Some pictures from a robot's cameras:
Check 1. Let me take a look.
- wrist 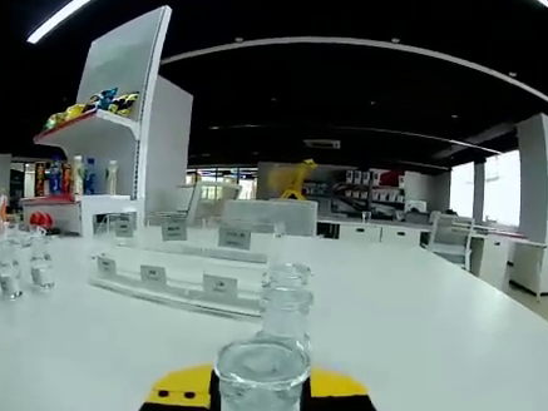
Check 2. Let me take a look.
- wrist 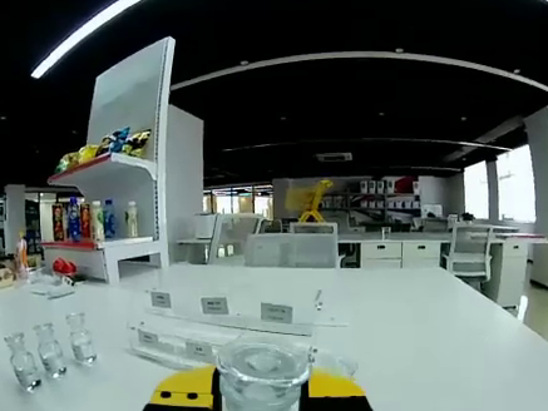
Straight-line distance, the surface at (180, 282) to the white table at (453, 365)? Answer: About 925 mm
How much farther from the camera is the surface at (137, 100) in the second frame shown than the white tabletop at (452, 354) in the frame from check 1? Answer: 1080 mm
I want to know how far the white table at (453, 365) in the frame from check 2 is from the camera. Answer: About 305 mm
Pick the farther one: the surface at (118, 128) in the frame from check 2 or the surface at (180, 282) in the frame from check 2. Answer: The surface at (118, 128) in the frame from check 2
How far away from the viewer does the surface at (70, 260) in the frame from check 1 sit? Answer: About 506 mm
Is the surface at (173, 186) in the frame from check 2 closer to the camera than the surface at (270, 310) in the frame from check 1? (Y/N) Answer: N
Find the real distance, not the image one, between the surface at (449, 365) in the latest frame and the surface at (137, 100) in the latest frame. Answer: About 1703 mm
